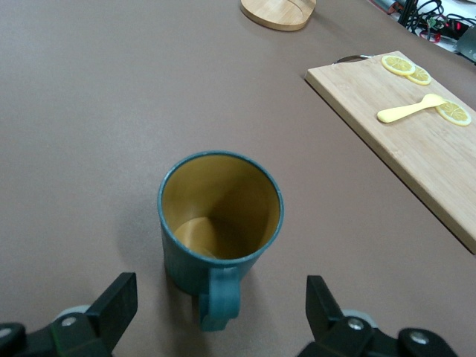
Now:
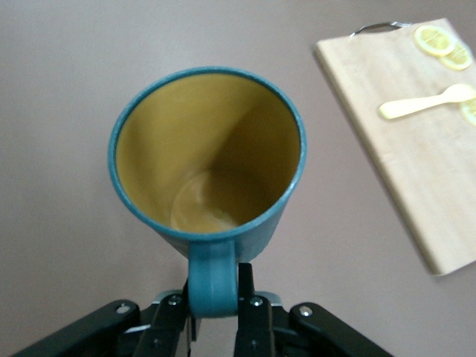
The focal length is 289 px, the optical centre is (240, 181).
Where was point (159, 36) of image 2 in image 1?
[166, 73]
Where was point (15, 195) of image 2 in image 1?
[36, 227]
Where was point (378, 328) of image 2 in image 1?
[451, 315]
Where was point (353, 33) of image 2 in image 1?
[333, 63]
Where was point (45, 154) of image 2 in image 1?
[66, 182]
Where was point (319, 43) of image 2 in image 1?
[310, 70]
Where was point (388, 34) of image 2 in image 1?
[361, 62]
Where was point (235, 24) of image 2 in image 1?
[232, 62]
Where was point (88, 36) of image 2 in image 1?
[97, 75]
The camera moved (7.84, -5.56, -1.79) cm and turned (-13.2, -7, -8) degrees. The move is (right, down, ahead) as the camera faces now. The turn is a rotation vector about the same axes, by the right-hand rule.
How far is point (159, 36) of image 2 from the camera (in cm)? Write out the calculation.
Match in image 1: (166, 73)
Lens distortion: small
With the camera's turn undone = (166, 73) rotated by (13.2, 7, 8) degrees = (218, -16)
Shift in x = 218 - 159 = 59 px
Pixels from centre = 218 - 240 = -22 px
Depth = (focal length × move right - pixels from centre × move ahead) / shift = (289 × 7.84 - (-22) × (-1.79)) / 59 = (2265.76 - 39.38) / 59 = 2226.38 / 59 = 37.7 cm
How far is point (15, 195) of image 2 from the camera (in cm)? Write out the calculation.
Match in image 1: (36, 227)
Lens distortion: small
With the camera's turn undone = (36, 227) rotated by (13.2, 7, 8) degrees = (85, 135)
Shift in x = 85 - 15 = 70 px
Pixels from centre = 85 - 240 = -155 px
Depth = (focal length × move right - pixels from centre × move ahead) / shift = (289 × 7.84 - (-155) × (-1.79)) / 70 = (2265.76 - 277.45) / 70 = 1988.31 / 70 = 28.4 cm
